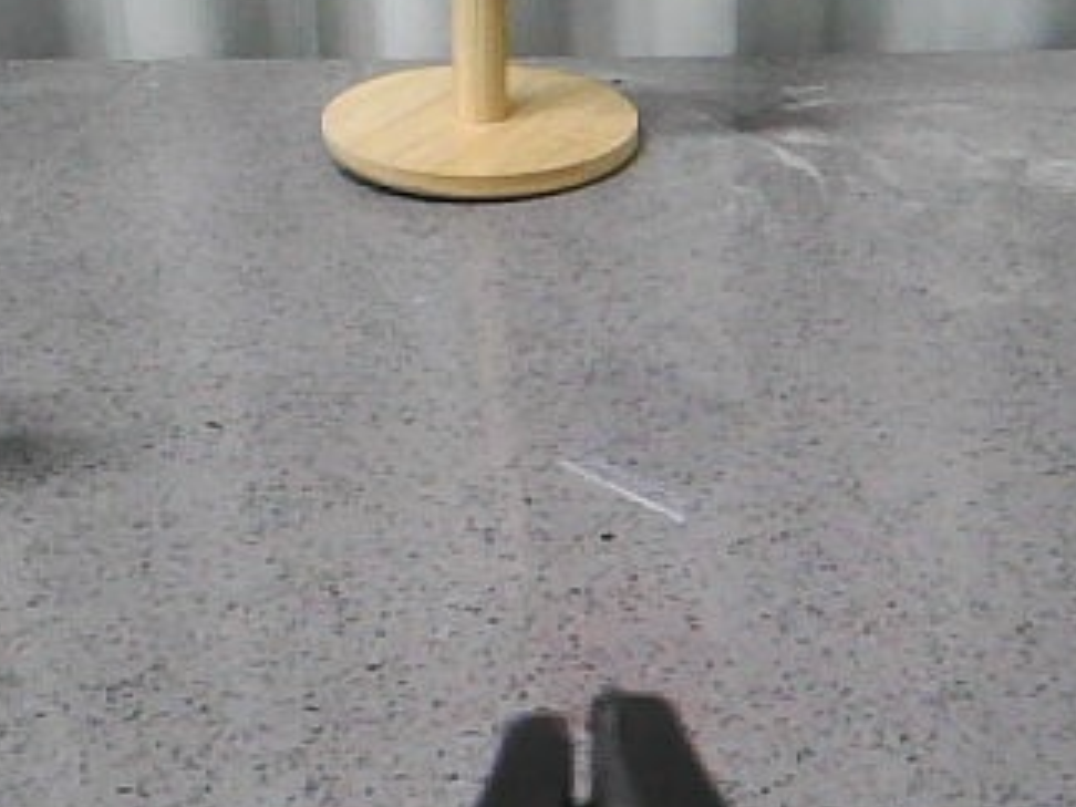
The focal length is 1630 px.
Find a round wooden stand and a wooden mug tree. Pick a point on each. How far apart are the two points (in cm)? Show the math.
Round wooden stand: pixel (396, 134), depth ~ 64.0 cm
Wooden mug tree: pixel (469, 127), depth ~ 64.6 cm
Offset across the image ~ 2.8 cm
Depth offset = 64.6 - 64.0 = 0.6 cm
Distance = sqrt(offset across the image**2 + depth offset**2) = sqrt(2.8**2 + 0.6**2) = 2.9 cm
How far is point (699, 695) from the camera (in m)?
0.351
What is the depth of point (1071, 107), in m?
0.699
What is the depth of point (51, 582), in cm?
39.3
